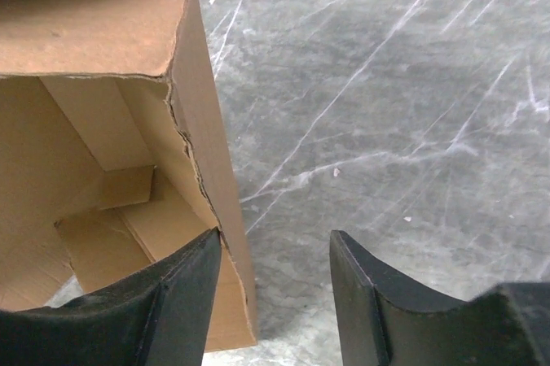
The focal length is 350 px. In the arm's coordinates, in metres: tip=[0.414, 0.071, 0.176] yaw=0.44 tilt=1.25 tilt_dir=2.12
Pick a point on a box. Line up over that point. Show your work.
Box: at (87, 178)
Where the gripper would land: (347, 282)
Gap right in the picture ≈ -0.233 m
Gap up in the picture ≈ 0.100 m
Picture right, in the arm's axes = (cos(yaw), sin(yaw)) = (cos(0.44), sin(0.44)) = (0.905, 0.426)
Picture up, in the arm's axes = (-sin(yaw), cos(yaw)) = (-0.426, 0.905)
Move = gap right × picture right + gap up × picture up = -0.233 × (0.905, 0.426) + 0.100 × (-0.426, 0.905) = (-0.253, -0.009) m
New position = tip + move = (0.414, 0.071) + (-0.253, -0.009) = (0.161, 0.062) m
Distance to move = √((-0.253)² + (-0.009)²) = 0.253 m
Lined up already (within 0.02 m)? 0.253 ≥ 0.02, so no
